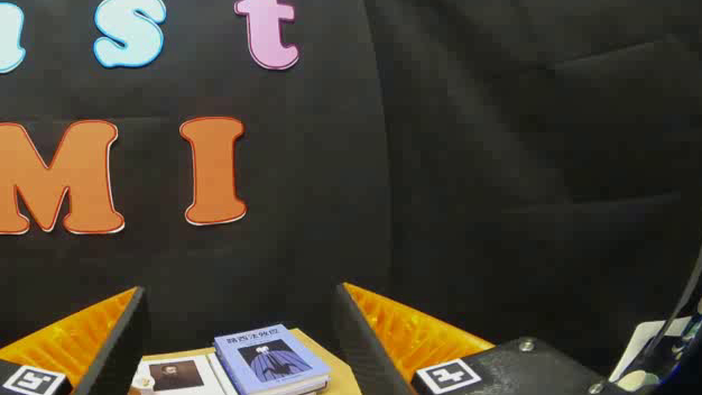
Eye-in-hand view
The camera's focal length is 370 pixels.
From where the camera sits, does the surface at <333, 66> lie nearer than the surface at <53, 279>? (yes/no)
No.
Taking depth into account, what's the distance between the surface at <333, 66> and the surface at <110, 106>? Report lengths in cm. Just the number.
70.6
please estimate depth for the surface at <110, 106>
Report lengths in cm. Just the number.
73.7
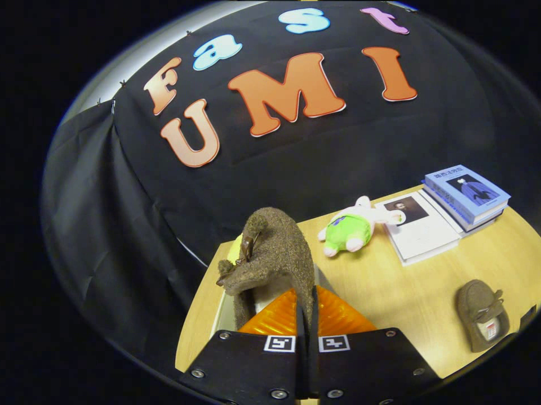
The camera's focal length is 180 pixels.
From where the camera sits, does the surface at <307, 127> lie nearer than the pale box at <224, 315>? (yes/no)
No.
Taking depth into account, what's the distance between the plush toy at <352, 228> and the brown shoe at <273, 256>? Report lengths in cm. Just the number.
31.4
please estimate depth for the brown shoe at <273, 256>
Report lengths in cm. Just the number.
14.2
